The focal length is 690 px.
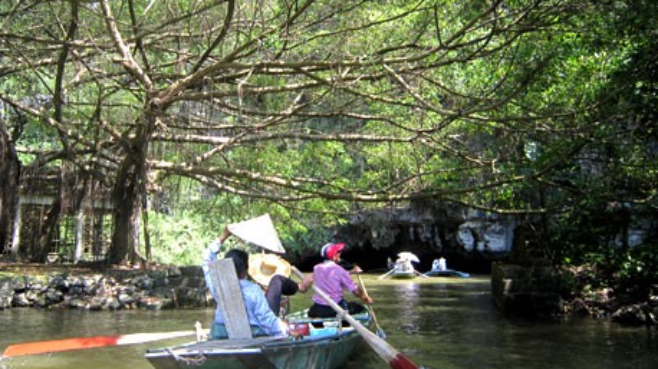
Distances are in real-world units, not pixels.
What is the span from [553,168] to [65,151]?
926cm

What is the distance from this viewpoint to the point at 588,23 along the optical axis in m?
8.29

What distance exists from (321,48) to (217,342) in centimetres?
655

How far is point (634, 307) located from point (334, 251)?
248 inches

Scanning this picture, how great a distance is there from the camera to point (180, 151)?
13940mm

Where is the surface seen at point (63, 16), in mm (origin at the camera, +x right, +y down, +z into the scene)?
(-4638, -2940, 11785)

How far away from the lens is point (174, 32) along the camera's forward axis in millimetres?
11988

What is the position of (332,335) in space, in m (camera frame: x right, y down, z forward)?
(0.03, 1.55, 7.07)

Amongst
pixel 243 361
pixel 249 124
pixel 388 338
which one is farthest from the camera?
pixel 249 124

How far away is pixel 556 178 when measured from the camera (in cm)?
1260

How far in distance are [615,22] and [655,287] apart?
6.48 metres

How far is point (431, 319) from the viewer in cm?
1311

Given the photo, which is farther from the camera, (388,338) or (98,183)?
(98,183)

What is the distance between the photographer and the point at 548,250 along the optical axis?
545 inches

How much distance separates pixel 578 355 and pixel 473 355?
131 cm

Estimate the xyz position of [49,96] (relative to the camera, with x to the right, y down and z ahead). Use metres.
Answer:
(-6.27, -1.97, 15.15)

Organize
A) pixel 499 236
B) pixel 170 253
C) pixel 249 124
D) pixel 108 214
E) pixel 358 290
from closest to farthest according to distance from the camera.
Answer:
pixel 358 290, pixel 249 124, pixel 108 214, pixel 170 253, pixel 499 236

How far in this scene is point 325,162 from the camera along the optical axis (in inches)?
637

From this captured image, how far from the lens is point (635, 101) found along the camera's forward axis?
820 cm

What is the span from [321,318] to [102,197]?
825 centimetres

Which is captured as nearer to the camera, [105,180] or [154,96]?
[154,96]

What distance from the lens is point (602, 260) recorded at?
1279cm

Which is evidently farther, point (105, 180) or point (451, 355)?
point (105, 180)
